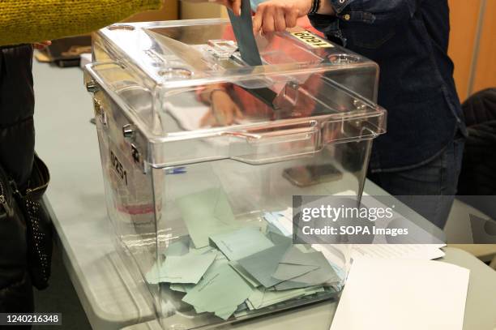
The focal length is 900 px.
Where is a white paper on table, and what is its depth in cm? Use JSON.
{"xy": [398, 251], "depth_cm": 167.2}
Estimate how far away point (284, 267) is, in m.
1.501
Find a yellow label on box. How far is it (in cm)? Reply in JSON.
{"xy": [311, 40], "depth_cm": 163.2}
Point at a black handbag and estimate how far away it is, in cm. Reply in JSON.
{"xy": [36, 224], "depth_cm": 166.6}
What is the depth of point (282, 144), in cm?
143.1
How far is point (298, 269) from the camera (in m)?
1.506
